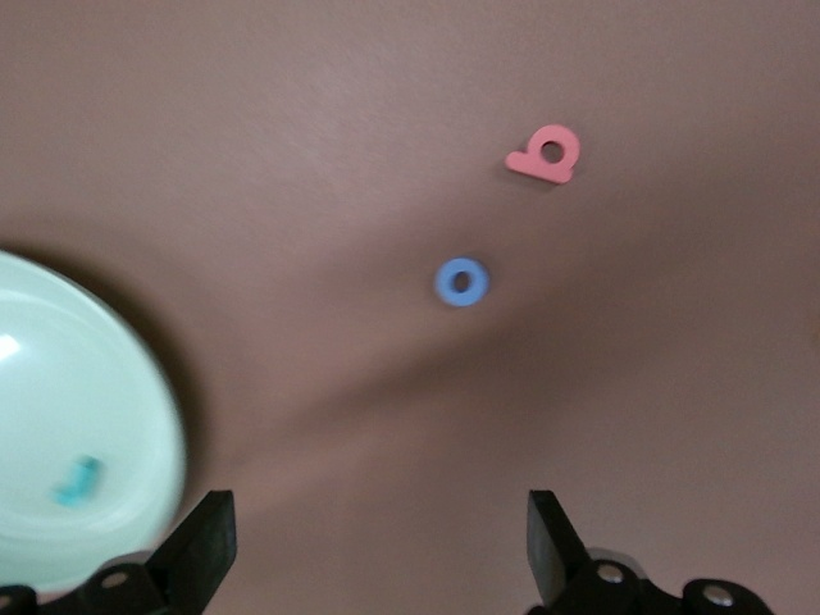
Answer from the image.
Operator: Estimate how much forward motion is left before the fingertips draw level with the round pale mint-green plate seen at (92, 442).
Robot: Around 0.112m forward.
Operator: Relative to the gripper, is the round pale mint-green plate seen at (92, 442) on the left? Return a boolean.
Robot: True
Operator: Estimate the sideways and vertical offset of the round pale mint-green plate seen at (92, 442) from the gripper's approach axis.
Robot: You'd move 0.171m left and 0.021m down.
